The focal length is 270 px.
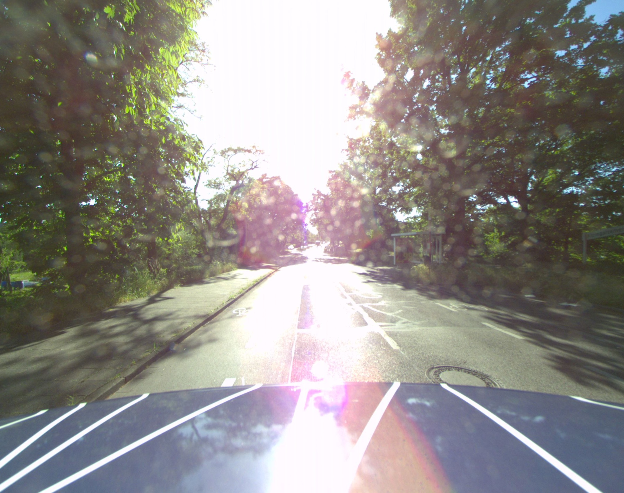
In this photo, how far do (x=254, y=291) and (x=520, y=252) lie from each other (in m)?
19.0

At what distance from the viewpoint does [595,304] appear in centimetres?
670

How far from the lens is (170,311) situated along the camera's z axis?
6857mm

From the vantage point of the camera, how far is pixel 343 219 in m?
42.9

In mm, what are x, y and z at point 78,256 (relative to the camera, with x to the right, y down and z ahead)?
(-6732, 279, 7591)

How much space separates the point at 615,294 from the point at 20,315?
14.3 metres

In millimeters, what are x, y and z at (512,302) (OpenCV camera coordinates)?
(6077, 1694, 8222)

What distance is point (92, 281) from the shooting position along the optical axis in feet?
24.1

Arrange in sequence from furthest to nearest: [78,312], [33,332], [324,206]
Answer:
[324,206], [78,312], [33,332]

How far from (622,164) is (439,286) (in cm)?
605

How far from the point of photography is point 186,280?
1117cm

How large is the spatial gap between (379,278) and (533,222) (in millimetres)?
14555

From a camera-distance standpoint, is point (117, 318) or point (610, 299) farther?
point (610, 299)

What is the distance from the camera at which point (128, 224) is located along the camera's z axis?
10.6 metres

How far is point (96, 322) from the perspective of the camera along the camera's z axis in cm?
577

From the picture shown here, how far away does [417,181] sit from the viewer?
81.1ft

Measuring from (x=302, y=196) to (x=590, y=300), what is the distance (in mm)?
45516

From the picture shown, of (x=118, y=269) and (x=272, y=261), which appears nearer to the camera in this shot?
(x=118, y=269)

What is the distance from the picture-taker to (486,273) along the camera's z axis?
460 inches

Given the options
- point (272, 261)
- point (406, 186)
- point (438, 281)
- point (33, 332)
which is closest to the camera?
point (33, 332)

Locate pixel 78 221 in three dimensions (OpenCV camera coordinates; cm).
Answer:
(-687, -73, 774)

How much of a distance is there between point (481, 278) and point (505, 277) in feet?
2.79

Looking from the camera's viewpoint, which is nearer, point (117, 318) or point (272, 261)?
point (117, 318)
